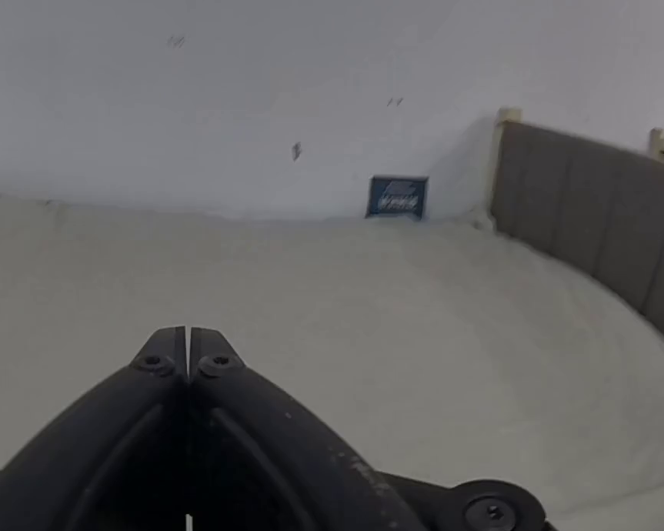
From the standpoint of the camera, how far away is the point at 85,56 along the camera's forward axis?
3.040 feet

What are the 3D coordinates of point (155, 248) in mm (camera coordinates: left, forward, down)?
(358, 851, -25)

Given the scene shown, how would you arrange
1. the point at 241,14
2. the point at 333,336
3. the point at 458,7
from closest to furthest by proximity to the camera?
the point at 333,336, the point at 241,14, the point at 458,7

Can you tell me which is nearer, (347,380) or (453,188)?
(347,380)

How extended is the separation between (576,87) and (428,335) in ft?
3.65

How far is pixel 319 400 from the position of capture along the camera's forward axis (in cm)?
54.6

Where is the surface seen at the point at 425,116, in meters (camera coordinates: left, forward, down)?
(-0.285, 1.210, -0.406)

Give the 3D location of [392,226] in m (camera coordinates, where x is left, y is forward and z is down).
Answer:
(-0.161, 1.179, -0.098)

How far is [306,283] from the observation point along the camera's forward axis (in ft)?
2.71

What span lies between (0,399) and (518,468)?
1.945 feet

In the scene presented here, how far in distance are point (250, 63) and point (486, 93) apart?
71.5 cm

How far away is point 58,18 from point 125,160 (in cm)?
45.0

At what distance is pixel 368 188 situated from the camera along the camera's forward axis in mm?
1259

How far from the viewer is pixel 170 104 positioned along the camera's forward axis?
1037 mm

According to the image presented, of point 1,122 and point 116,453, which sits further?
point 1,122

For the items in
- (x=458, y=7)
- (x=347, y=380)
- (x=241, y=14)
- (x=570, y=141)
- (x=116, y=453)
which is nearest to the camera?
(x=116, y=453)

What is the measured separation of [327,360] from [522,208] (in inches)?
28.58

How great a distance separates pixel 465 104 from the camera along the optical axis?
1.22 meters

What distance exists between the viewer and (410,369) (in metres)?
0.63

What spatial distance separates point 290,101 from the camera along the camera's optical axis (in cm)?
110.7

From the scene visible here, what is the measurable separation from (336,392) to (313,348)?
0.319 ft

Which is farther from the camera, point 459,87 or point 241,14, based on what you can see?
point 459,87

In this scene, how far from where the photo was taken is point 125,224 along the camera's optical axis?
0.94m
